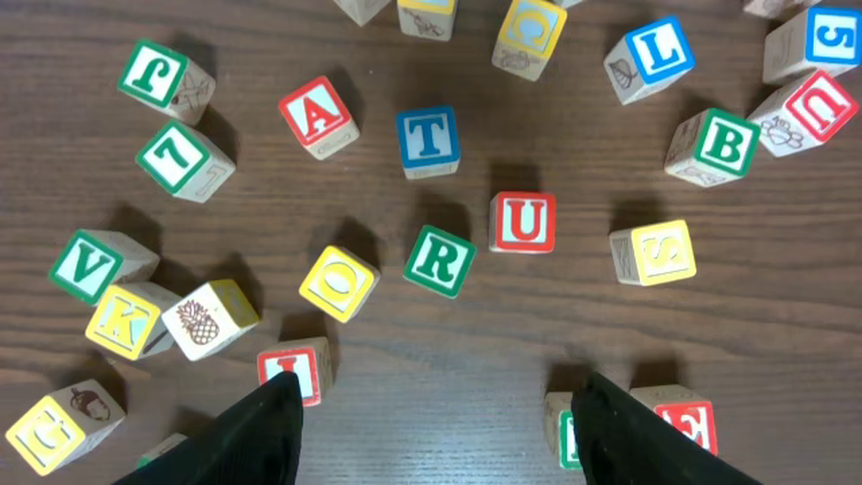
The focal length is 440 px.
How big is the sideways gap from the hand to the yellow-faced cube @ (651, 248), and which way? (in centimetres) 11.2 cm right, approximately.
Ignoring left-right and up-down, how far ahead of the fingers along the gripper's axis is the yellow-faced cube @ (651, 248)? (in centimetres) 13.0 cm or so.
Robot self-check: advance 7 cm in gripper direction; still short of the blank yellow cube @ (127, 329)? yes
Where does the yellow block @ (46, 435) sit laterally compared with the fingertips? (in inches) Roughly 7.7 in left.
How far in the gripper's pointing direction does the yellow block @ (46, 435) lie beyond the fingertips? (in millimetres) Estimated 83 mm.
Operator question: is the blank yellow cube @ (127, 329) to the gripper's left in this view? yes
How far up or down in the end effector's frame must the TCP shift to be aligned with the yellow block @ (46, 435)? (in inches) The gripper's vertical error to the yellow block @ (46, 435), expressed in its own frame, is 4.4 in down.
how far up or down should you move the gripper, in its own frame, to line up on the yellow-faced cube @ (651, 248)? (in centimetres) It's 2.9 cm down in the gripper's frame.
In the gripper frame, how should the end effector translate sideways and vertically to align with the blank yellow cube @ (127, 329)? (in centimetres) The gripper should go 15.6 cm left and 6.5 cm down.
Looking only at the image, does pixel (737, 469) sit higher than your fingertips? No.
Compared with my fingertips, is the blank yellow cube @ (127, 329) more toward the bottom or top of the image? The blank yellow cube @ (127, 329) is nearer the top of the image than the fingertips.
